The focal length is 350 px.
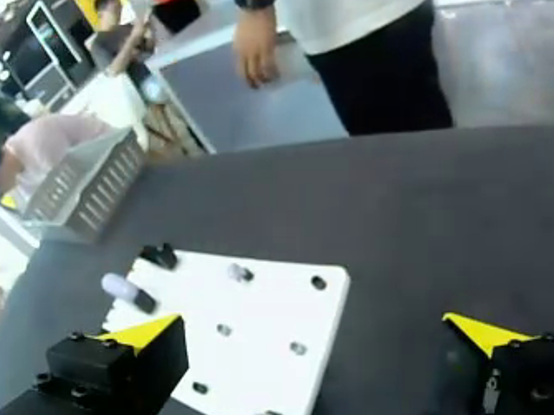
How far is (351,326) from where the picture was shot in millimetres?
266

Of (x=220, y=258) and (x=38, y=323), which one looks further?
(x=38, y=323)

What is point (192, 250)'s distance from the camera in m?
0.42

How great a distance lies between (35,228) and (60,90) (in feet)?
21.63

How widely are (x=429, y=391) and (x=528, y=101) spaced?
1531 mm

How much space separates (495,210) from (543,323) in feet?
0.37

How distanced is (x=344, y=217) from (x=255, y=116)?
1.73 metres

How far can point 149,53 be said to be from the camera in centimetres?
201.4

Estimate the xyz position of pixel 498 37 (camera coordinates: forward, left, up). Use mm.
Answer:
(1608, -1292, 1035)

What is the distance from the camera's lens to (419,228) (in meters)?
0.29

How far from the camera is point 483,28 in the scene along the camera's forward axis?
68.02 inches

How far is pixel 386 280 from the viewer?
278 mm

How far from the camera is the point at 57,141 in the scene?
111.2 centimetres

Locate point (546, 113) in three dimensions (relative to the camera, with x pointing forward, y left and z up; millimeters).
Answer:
(1110, -1114, 400)

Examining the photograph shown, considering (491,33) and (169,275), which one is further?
(491,33)

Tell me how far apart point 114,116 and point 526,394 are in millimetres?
2114

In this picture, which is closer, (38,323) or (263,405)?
(263,405)

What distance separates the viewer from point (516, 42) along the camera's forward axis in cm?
150.6

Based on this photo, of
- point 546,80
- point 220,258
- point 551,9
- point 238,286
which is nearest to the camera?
point 238,286

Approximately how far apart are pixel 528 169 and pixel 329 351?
246mm

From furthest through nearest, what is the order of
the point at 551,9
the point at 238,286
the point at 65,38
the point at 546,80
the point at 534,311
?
the point at 65,38, the point at 551,9, the point at 546,80, the point at 238,286, the point at 534,311

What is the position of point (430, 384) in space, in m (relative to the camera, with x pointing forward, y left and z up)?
(0.205, -0.103, -0.126)

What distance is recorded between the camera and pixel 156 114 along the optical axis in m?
2.18
